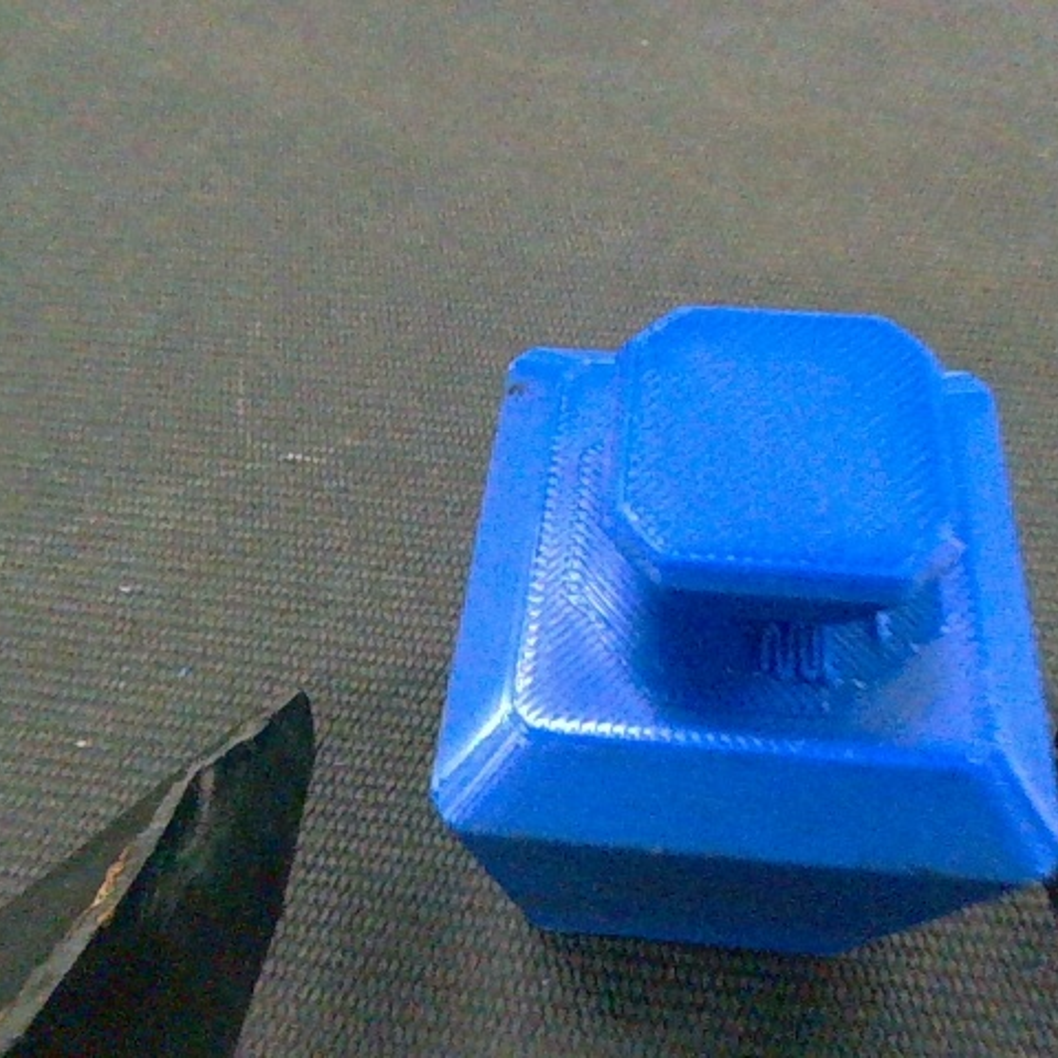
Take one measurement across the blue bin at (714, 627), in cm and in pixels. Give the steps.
Physical size ≈ 4.8 cm
Edge pixels: (464, 613), (1034, 645)
Size in the image = sqrt((1034 - 464)^2 + (645 - 613)^2) = 571 px
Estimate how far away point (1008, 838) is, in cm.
6.7
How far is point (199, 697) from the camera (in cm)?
13.6
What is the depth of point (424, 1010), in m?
0.11
